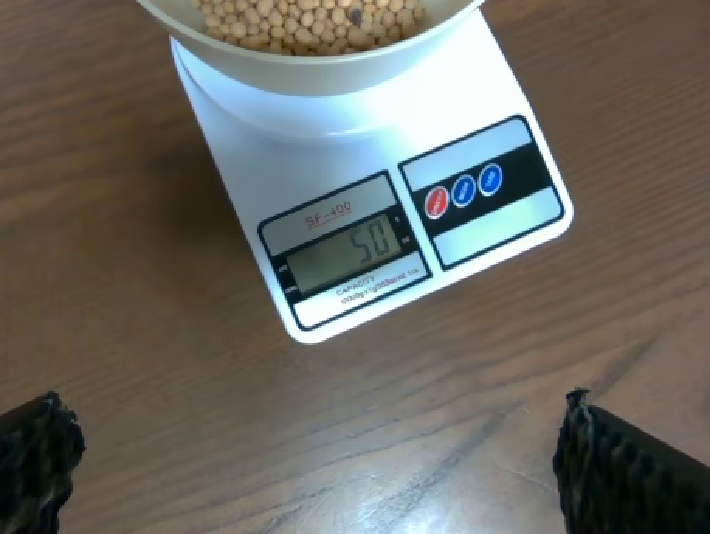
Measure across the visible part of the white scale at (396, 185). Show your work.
Physical size ≈ 15.0 cm
Opposite edges: (231, 198), (514, 79)
Size in the image = √((514 - 231)² + (198 - 79)²) = 307 px
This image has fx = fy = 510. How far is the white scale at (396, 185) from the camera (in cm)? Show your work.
Depth = focal length · physical size / size in the image = 510 · 15.0 / 307 = 24.9 cm
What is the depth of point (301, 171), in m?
0.24
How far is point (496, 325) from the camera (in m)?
0.25
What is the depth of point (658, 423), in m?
0.25
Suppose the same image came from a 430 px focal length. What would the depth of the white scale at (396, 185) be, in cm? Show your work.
Depth = focal length · physical size / size in the image = 430 · 15.0 / 307 = 21.0 cm
